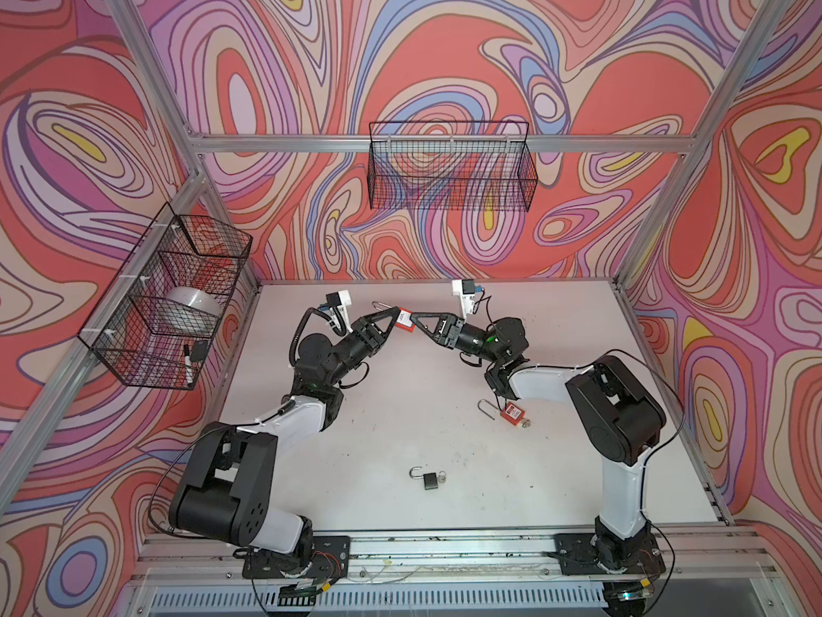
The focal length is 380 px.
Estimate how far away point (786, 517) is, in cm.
71.1
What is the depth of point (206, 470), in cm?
45.3
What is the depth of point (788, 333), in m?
0.705
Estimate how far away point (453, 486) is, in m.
0.848
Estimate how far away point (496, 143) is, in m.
0.909
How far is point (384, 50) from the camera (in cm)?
81.0
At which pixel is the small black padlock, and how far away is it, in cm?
(431, 481), 83.1 cm
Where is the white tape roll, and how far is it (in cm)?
(184, 307), 70.3 cm
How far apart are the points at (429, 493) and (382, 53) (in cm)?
94.2
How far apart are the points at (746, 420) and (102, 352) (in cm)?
121.4
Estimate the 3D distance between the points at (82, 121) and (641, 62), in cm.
107.2
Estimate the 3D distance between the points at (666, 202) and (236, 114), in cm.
111.7
